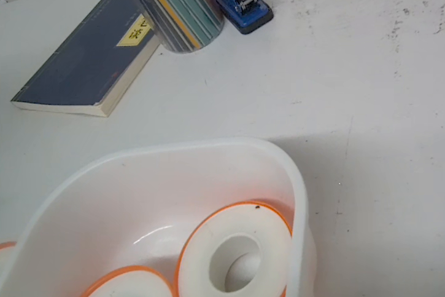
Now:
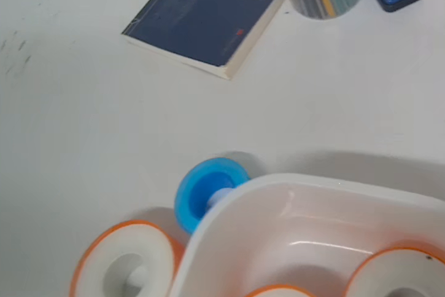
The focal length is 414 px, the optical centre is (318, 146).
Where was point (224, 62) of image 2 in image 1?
[99, 100]
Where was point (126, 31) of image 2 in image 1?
[15, 97]
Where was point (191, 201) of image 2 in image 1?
hidden
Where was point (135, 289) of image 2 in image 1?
out of view
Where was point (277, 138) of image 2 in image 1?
hidden
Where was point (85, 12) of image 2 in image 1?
out of view
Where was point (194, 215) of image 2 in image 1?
hidden
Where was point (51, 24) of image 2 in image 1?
out of view
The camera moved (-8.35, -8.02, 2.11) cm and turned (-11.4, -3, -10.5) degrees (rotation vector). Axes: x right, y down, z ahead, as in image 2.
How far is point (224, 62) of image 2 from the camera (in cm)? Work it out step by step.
In image 1: (99, 100)
Lens distortion: small, but non-square pixels can throw off triangulation
Depth ≈ 34.3 cm
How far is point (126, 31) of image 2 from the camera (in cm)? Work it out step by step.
In image 1: (15, 97)
Lens distortion: small, but non-square pixels can throw off triangulation
Depth ≈ 39.2 cm
